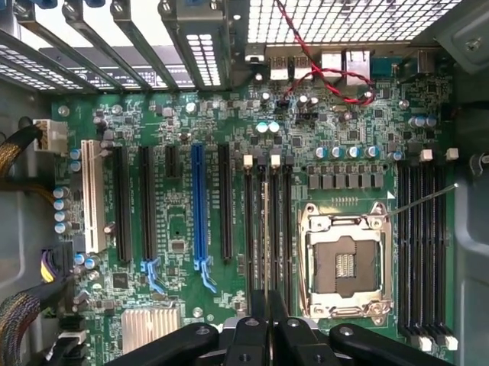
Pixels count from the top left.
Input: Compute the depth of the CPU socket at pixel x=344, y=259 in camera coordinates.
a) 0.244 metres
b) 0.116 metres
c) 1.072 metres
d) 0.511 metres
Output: a
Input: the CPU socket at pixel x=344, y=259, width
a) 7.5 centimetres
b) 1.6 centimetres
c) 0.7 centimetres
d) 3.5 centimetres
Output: a
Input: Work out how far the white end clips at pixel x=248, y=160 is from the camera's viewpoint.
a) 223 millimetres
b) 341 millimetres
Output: a
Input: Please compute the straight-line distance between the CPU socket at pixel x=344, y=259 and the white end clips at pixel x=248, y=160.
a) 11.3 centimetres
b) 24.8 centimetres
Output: a
